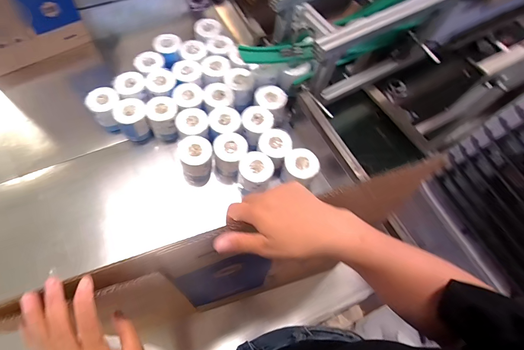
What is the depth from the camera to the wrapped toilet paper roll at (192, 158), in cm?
92.2
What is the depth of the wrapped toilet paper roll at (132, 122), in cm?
95.1
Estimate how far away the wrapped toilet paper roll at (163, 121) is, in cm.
96.4
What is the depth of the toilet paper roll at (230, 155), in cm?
92.9
